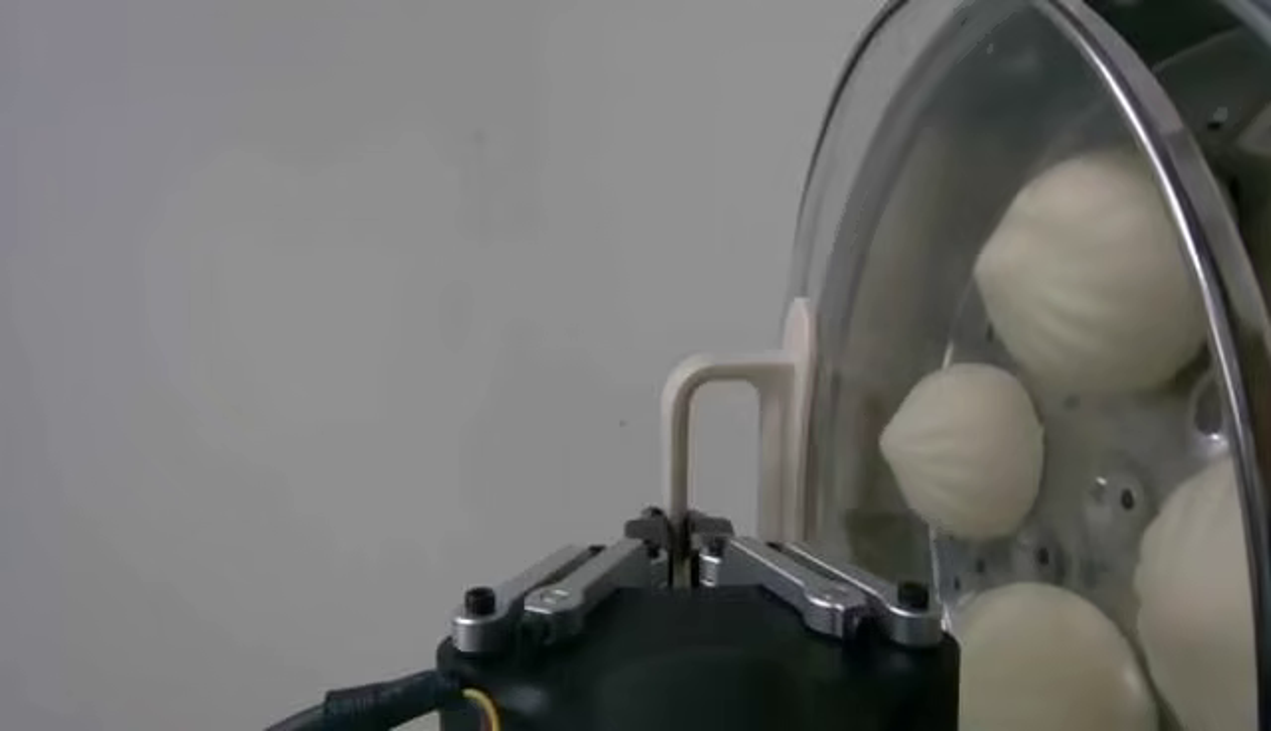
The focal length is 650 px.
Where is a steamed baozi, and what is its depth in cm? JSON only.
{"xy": [960, 441], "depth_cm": 26.7}
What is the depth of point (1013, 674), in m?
0.220
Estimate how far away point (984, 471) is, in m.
0.260
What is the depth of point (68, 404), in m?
0.567
